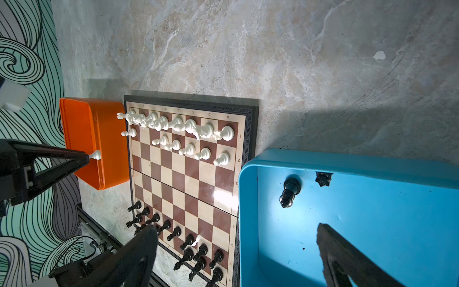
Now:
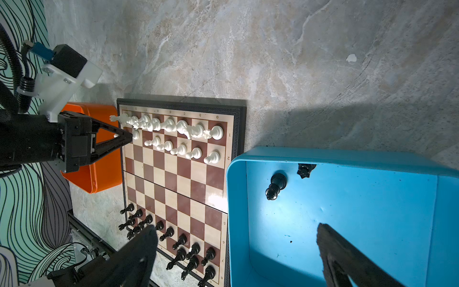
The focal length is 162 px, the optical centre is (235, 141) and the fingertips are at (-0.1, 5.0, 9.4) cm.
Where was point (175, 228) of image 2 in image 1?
[182, 228]
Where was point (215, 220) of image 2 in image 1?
[223, 222]
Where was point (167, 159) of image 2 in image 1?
[174, 158]
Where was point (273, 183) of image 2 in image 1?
[287, 188]
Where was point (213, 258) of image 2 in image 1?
[221, 261]
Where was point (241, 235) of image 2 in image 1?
[251, 239]
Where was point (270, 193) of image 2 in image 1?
[285, 200]
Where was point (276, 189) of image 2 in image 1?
[291, 195]
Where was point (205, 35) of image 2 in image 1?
[216, 29]
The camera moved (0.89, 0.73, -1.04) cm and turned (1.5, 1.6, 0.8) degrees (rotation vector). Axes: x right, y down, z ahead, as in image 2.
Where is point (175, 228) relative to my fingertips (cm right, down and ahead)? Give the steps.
Same point in image 1: (182, 228)
Lens distortion: small
Corrected for the turn = (182, 228) rotated by (-1.5, -1.6, -0.8) degrees = (177, 235)
Parallax in y = 235 - 228 = 7 px, too small to triangulate
Depth ≈ 29.9 cm
Right of the camera ≈ -11.2 cm
Down from the camera ≈ 15.1 cm
Offset = (right, down, depth) - fingertips = (-11.2, 15.1, 29.9) - (-0.1, 5.0, 9.4) = (-11.1, 10.1, 20.5) cm
Between the fingers? no
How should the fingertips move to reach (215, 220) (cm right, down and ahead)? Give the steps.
Same point in image 1: (223, 222)
Lens distortion: small
Corrected for the turn = (223, 222) rotated by (-1.5, -1.6, -0.8) degrees = (219, 228)
Parallax in y = 228 - 220 = 8 px, too small to triangulate
Depth ≈ 25.1 cm
Right of the camera ≈ -3.2 cm
Down from the camera ≈ 11.5 cm
Offset = (right, down, depth) - fingertips = (-3.2, 11.5, 25.1) - (-0.1, 5.0, 9.4) = (-3.1, 6.5, 15.7) cm
Between the fingers? no
